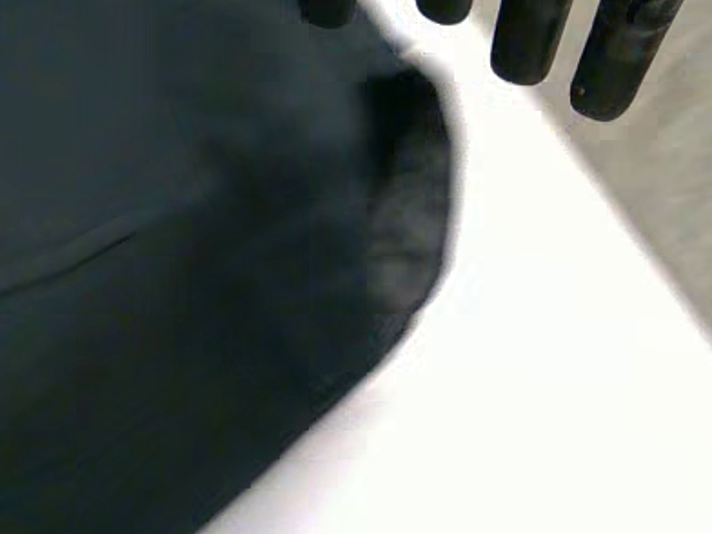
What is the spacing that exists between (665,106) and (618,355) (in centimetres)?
29.3

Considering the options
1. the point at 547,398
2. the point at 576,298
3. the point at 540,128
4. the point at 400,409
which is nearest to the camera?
the point at 400,409

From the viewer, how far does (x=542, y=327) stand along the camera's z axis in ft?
1.499

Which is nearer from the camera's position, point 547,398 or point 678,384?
point 547,398

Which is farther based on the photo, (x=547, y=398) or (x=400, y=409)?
(x=547, y=398)

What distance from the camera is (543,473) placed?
36.4 centimetres

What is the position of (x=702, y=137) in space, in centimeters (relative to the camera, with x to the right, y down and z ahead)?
(30.9, -11.6, 66.5)

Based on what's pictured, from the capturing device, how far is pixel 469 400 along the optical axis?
1.178 feet

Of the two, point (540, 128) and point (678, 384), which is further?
point (540, 128)

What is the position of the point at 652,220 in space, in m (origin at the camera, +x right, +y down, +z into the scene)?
(0.279, -0.043, 0.697)

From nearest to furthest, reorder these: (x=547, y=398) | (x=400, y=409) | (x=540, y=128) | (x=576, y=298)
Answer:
(x=400, y=409)
(x=547, y=398)
(x=576, y=298)
(x=540, y=128)

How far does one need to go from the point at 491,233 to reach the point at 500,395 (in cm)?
14.2

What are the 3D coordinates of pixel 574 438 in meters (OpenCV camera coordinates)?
(0.120, 0.095, 0.403)

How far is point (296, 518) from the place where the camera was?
0.826 feet

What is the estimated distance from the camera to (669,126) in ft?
2.240

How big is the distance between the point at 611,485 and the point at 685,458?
0.370ft

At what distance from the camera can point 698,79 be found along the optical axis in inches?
26.17

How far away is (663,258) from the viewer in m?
0.692

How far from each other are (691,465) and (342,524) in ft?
1.022

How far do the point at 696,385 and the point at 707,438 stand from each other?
0.193 feet

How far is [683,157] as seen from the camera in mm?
676

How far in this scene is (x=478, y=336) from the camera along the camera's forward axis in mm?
400

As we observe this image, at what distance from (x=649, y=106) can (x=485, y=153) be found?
8.72 inches
